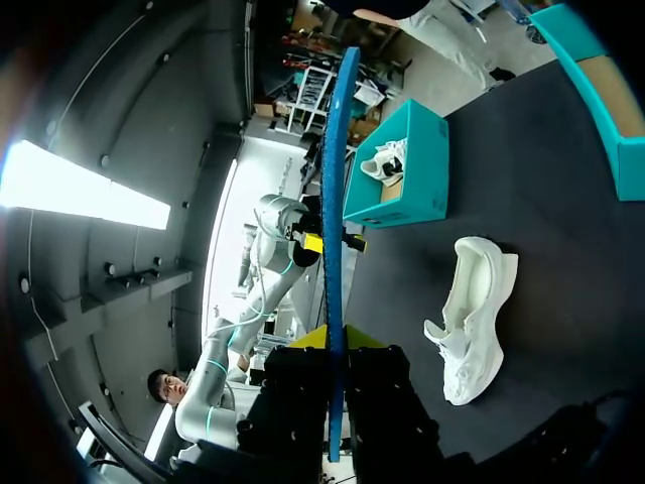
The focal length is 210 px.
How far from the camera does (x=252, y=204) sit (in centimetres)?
441.9

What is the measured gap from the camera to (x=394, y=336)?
54.8cm

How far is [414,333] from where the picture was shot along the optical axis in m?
0.475

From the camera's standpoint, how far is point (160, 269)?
10.299ft

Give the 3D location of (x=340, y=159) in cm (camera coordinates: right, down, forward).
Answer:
(0.1, -3.2, 7.2)

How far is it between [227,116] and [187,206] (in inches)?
89.74

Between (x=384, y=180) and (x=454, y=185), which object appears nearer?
(x=454, y=185)

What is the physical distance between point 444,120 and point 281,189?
398.2 cm

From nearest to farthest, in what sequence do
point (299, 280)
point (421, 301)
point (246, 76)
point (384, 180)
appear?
point (421, 301), point (384, 180), point (299, 280), point (246, 76)

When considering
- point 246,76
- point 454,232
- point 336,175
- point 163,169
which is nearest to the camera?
point 336,175

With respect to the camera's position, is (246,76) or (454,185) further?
(246,76)

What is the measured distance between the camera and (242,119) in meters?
4.029

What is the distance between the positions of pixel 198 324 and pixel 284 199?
515.6 cm

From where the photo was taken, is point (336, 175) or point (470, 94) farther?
point (470, 94)

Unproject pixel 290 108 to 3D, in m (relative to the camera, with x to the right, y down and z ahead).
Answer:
(-1.002, -2.927, 3.666)

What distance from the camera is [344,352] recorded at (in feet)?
0.283

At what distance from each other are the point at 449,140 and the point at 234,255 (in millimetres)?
4714

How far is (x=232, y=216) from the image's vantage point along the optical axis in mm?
4325

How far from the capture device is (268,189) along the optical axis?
4492 millimetres

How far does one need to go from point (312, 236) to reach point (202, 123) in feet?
15.942

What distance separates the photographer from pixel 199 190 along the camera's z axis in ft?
13.124

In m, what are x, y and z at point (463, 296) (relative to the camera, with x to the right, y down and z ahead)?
(0.211, 0.083, 0.309)

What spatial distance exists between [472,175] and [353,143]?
3.847m
